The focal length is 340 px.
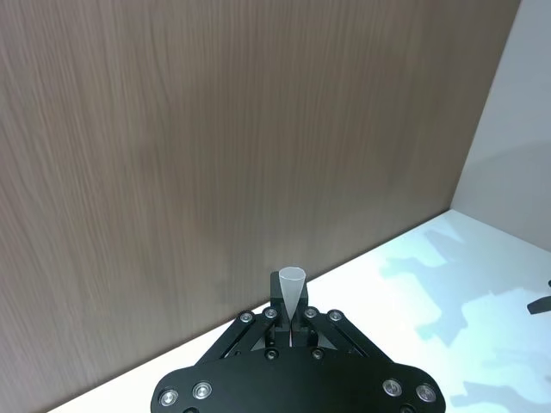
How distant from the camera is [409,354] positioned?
44.2 cm

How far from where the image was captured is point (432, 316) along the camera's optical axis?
1.663ft

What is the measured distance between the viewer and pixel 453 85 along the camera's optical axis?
575mm

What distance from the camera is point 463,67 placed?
0.569m

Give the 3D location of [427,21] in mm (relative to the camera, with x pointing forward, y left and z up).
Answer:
(461, -210, 257)

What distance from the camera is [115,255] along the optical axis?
329 mm

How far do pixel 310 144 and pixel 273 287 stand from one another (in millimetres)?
289

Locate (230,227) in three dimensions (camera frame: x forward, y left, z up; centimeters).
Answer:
(40.6, 5.3, -2.3)

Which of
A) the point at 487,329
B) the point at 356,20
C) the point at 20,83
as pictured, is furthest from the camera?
the point at 487,329

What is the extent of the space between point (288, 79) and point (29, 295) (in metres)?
0.323

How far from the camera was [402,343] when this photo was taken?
457 millimetres

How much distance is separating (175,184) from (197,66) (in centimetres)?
11.3

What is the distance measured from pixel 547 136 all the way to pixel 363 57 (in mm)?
443

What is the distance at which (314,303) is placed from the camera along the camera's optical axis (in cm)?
50.9

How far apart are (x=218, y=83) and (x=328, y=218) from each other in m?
0.280

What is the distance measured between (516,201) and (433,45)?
403 mm

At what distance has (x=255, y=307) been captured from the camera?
50.3 cm

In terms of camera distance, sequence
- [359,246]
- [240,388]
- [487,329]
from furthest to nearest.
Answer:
[359,246] > [487,329] > [240,388]

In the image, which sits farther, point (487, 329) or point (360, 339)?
point (487, 329)

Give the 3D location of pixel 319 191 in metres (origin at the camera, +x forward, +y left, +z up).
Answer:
(0.480, -0.064, 0.024)

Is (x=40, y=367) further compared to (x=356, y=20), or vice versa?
(x=356, y=20)

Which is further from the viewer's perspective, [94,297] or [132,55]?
[94,297]

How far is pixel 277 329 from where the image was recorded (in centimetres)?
15.5
